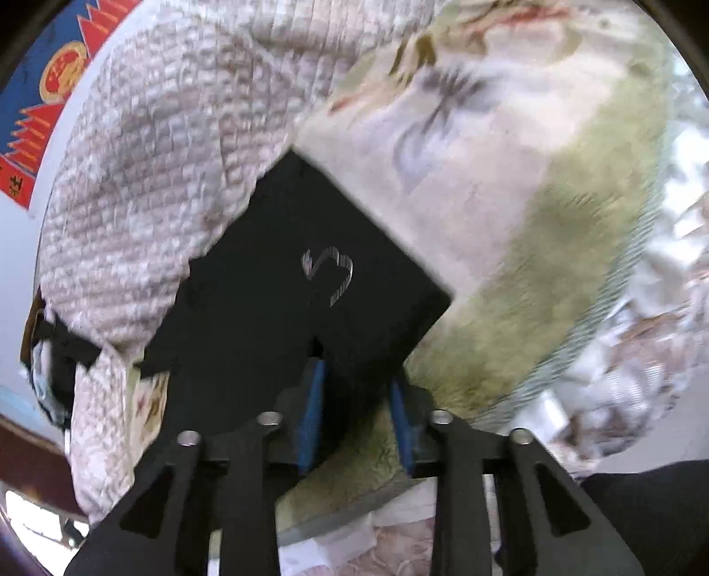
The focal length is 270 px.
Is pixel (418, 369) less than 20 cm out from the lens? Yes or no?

Yes.

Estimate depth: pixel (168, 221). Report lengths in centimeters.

44.0 cm.

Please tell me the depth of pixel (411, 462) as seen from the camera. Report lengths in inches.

2.6 in.

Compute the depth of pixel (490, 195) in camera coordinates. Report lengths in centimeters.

12.3 cm.

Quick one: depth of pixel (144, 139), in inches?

12.5 in.

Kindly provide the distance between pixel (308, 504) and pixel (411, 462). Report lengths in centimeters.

10.8 cm.

